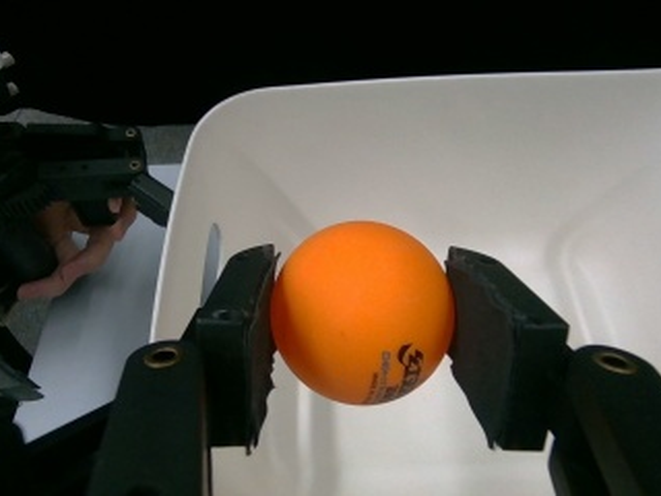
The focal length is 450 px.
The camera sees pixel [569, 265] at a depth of 31.9 centimetres.
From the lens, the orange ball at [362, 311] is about 7.1 centimetres away.
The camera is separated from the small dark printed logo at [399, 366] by 7.3 centimetres.
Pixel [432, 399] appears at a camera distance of 28.2 centimetres.
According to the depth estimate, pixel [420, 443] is 26.8 centimetres from the camera.
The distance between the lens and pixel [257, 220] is 27.2 centimetres.
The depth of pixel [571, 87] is 22.5 centimetres.
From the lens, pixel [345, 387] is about 7.5 centimetres away.
